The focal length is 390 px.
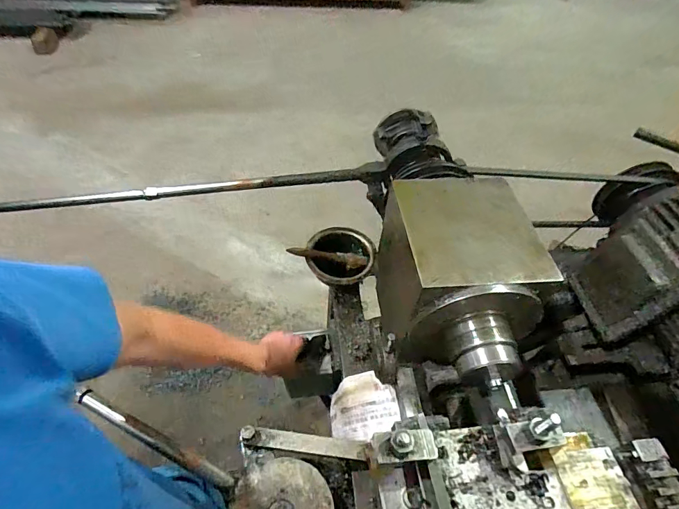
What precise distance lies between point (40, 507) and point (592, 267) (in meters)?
0.661

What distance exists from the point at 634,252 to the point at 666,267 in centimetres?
3.7

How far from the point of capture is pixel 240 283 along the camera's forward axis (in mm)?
1708

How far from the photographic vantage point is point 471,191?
49.4 centimetres

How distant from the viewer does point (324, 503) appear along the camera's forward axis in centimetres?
38.0

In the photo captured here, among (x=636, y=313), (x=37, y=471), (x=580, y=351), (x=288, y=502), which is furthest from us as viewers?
(x=580, y=351)

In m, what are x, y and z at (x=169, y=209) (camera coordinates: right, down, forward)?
(-0.870, -0.230, 2.019)

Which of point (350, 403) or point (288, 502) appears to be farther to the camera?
point (350, 403)

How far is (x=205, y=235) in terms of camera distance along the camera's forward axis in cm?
190.9

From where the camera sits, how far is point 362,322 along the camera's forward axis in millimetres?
731

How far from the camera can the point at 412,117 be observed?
0.681m

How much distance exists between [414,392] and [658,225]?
41.9cm

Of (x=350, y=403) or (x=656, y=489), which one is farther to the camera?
(x=350, y=403)

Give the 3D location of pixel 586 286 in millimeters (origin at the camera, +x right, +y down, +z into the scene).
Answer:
(368, 48, 587)

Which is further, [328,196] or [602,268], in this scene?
[328,196]

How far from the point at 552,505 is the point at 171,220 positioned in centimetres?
198.5

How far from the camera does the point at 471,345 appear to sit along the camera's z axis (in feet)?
1.375

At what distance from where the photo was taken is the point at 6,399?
21.5cm

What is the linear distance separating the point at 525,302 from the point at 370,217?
5.339ft

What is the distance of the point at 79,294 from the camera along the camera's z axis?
13.00 inches

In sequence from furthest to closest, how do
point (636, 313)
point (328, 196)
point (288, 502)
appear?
point (328, 196) → point (636, 313) → point (288, 502)

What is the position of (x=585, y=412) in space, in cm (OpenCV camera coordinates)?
(58.2, 37.5, 93.1)

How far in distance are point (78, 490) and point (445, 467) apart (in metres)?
0.305
